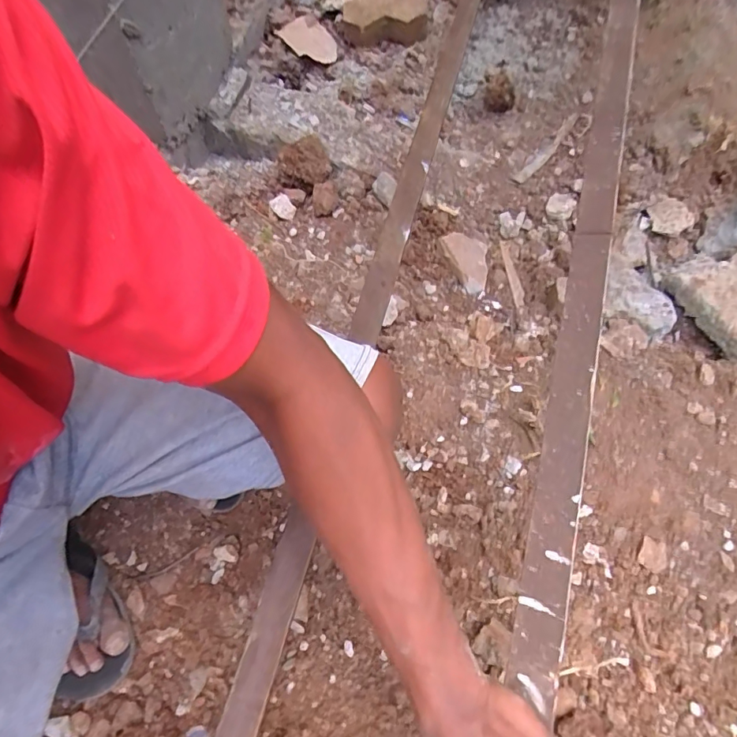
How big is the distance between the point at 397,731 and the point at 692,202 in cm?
106.0

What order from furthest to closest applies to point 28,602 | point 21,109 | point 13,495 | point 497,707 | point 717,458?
point 717,458
point 28,602
point 13,495
point 497,707
point 21,109

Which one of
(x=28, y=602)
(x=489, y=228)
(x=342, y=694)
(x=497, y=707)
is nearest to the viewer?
(x=497, y=707)

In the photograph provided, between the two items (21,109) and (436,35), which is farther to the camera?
(436,35)

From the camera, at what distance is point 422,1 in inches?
47.30

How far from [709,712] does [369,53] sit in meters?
1.330

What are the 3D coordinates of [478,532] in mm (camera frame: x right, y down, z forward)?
(135, 201, 596)

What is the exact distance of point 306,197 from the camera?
3.124 feet

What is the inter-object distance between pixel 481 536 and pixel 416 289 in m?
0.457

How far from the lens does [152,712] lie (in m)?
0.588

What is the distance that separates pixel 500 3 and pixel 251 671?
1526 millimetres

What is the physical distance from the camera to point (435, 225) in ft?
3.029

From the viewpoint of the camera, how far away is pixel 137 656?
24.39 inches

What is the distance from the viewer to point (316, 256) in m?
0.889

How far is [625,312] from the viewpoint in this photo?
0.785 metres

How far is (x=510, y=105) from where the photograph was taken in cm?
107.1

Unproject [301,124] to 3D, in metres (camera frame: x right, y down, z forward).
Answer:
(-0.139, -0.509, 1.013)

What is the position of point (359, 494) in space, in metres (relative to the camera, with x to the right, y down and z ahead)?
(-0.006, 0.079, 0.305)

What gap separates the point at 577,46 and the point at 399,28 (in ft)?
1.320

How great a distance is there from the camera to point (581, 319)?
463mm

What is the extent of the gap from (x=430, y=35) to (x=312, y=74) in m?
0.306

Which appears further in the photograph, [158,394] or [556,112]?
[556,112]

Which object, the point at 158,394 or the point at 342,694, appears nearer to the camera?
the point at 158,394
